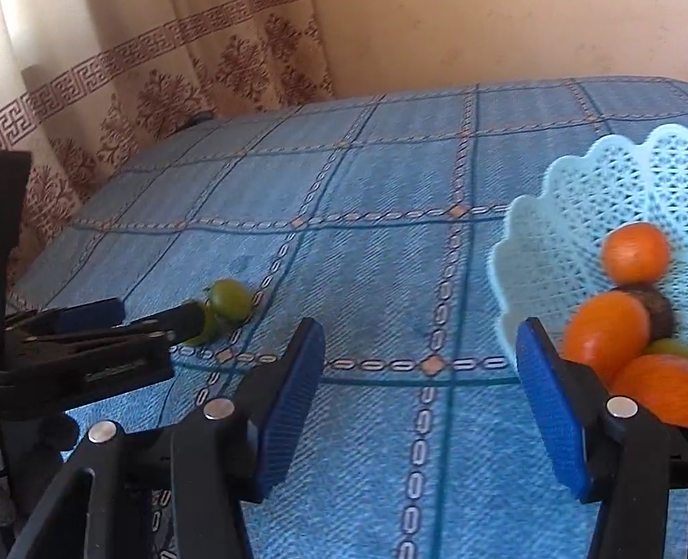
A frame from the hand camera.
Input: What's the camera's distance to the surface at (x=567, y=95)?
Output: about 0.379 m
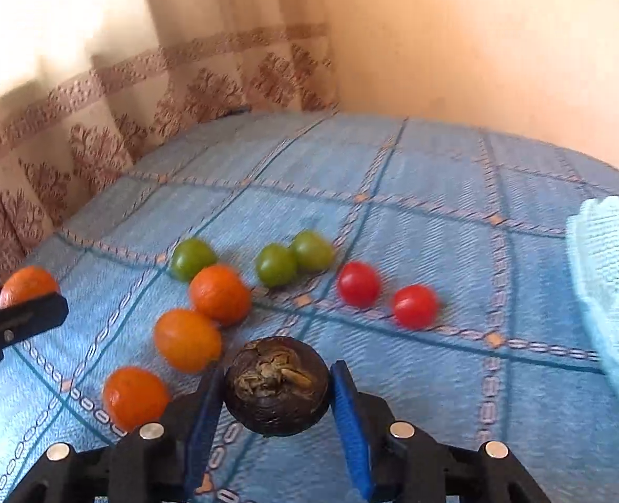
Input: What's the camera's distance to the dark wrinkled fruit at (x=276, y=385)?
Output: about 0.099 m
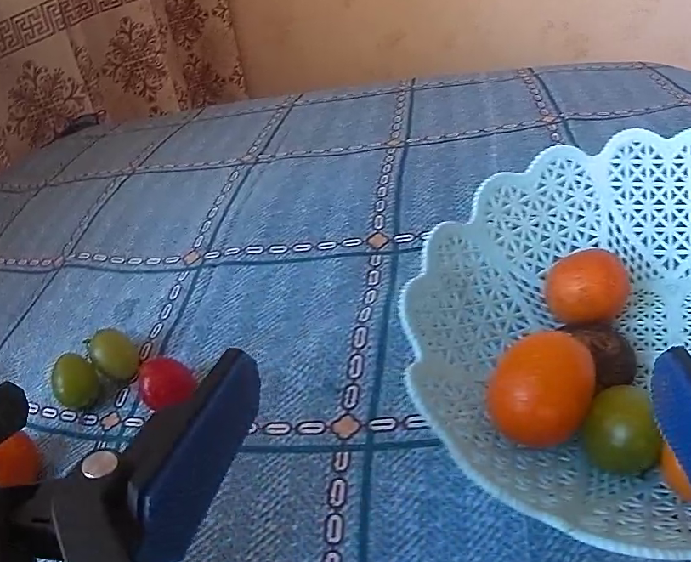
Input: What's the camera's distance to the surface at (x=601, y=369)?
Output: about 0.179 m
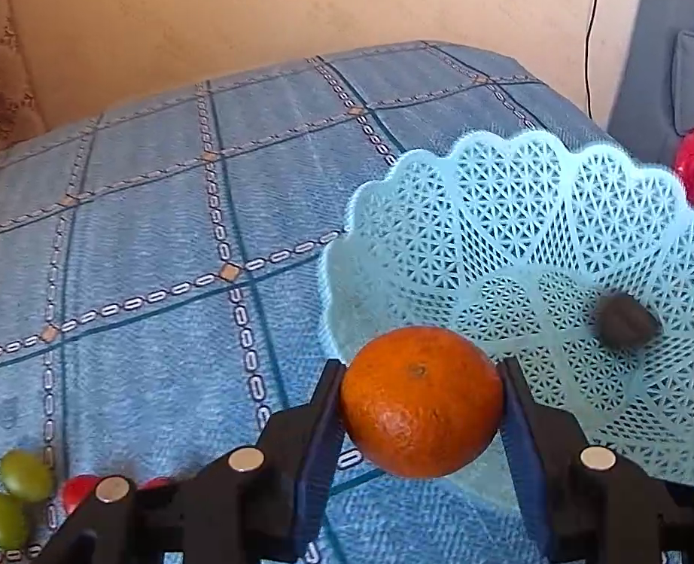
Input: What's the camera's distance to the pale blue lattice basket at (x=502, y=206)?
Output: about 0.254 m
